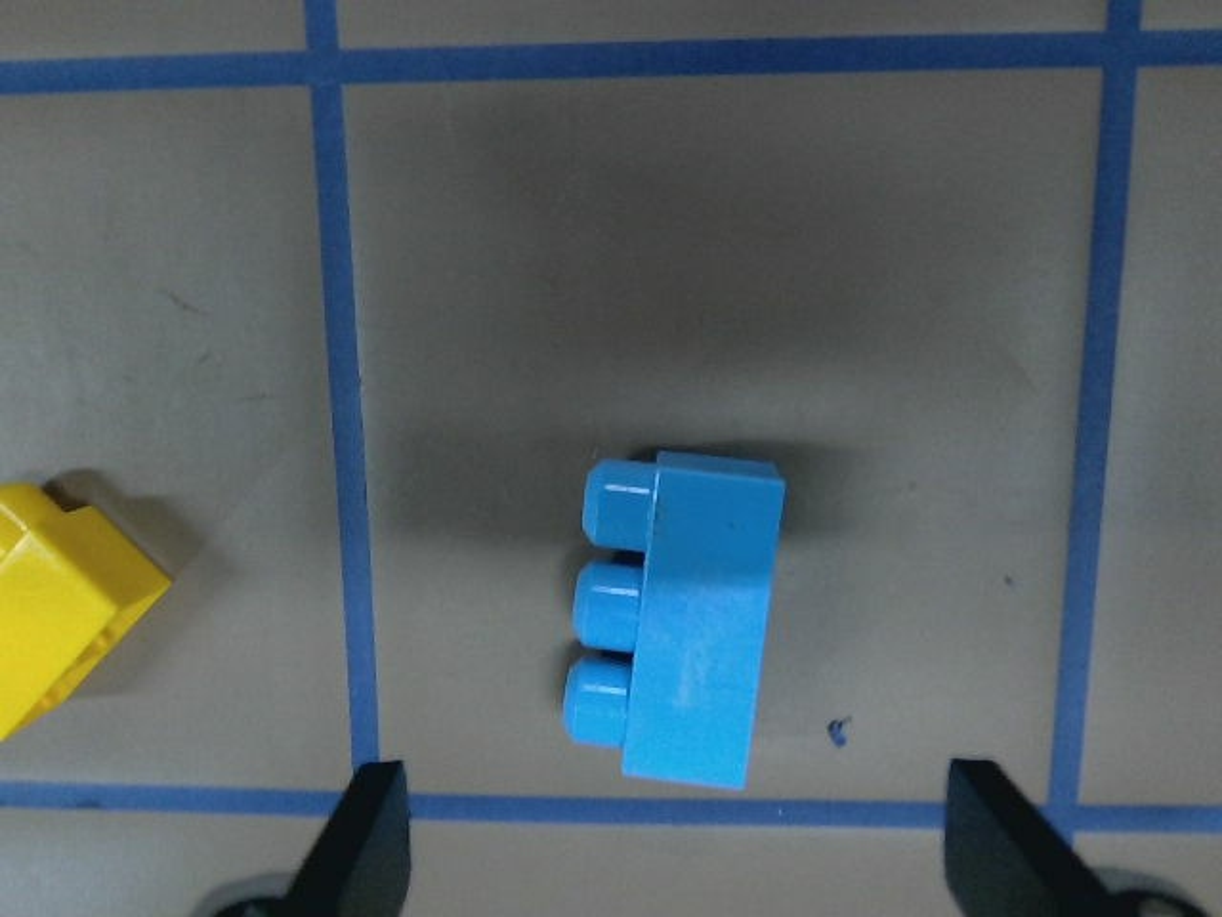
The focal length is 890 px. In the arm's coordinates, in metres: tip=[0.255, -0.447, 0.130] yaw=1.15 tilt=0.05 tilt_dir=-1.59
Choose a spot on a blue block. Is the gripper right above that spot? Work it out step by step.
Blue block: pixel (673, 702)
Spot straight below the gripper: (678, 614)
Gap right in the picture ~ -0.002 m
Gap up in the picture ~ -0.027 m
Picture right, in the arm's axes = (cos(yaw), sin(yaw)) = (cos(1.15), sin(1.15)) = (0.408, 0.913)
Picture up, in the arm's axes = (-sin(yaw), cos(yaw)) = (-0.913, 0.408)
Move = gap right * picture right + gap up * picture up = -0.002 * (0.408, 0.913) + (-0.027) * (-0.913, 0.408) = (0.024, -0.013) m
Goal = tip + move = (0.255, -0.447) + (0.024, -0.013) = (0.279, -0.460) m
Length of the move = sqrt(0.024**2 + (-0.013)**2) = 0.027 m
Lined up (within 0.02 m)? 0.027 >= 0.02, so no
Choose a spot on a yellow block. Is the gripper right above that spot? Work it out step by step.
Yellow block: pixel (79, 583)
Spot straight below the gripper: (678, 614)
Gap right in the picture ~ -0.179 m
Gap up in the picture ~ 0.011 m
Picture right, in the arm's axes = (cos(yaw), sin(yaw)) = (cos(1.15), sin(1.15)) = (0.408, 0.913)
Picture up, in the arm's axes = (-sin(yaw), cos(yaw)) = (-0.913, 0.408)
Move = gap right * picture right + gap up * picture up = -0.179 * (0.408, 0.913) + 0.011 * (-0.913, 0.408) = (-0.083, -0.159) m
Goal = tip + move = (0.255, -0.447) + (-0.083, -0.159) = (0.172, -0.606) m
Length of the move = sqrt((-0.083)**2 + (-0.159)**2) = 0.179 m
Lined up (within 0.02 m)? 0.179 >= 0.02, so no
